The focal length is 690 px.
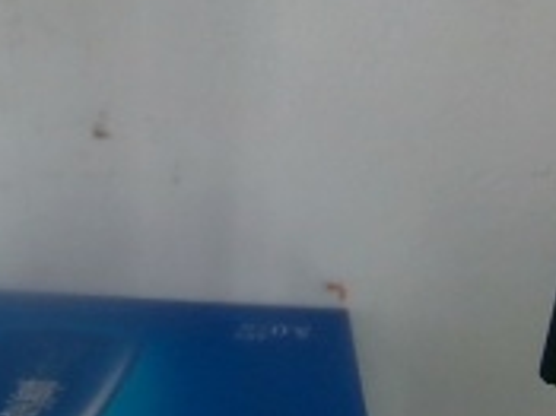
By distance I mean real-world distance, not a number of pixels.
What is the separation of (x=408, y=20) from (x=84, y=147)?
0.509 feet

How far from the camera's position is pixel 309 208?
1.088 feet

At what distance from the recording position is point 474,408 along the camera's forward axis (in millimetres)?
361

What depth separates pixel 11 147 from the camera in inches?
12.73

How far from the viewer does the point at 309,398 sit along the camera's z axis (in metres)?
0.264

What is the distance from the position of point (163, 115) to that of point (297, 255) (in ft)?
0.302

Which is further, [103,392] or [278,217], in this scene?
[278,217]

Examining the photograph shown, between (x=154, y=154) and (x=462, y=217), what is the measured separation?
0.469 ft

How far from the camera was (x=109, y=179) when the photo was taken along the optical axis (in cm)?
32.8

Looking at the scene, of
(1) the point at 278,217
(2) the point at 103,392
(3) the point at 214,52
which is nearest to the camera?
(2) the point at 103,392

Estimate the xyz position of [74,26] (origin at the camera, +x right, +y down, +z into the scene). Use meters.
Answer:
(-0.093, -0.084, 0.307)

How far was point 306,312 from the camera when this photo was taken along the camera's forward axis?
0.339 meters

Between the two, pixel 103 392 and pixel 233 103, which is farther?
pixel 233 103

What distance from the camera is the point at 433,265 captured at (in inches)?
13.37

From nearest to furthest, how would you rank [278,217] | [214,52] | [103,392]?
[103,392], [214,52], [278,217]

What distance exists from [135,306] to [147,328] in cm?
2.6

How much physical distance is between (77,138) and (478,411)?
0.237 metres

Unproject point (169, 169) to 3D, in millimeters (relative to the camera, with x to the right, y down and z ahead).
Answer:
(-52, -18, 326)

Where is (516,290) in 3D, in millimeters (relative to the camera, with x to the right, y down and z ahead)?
(106, 38, 343)

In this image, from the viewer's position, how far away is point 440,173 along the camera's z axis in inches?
12.86

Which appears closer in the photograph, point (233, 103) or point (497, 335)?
point (233, 103)

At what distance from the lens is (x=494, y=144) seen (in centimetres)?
32.3

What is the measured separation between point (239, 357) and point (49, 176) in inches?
5.09
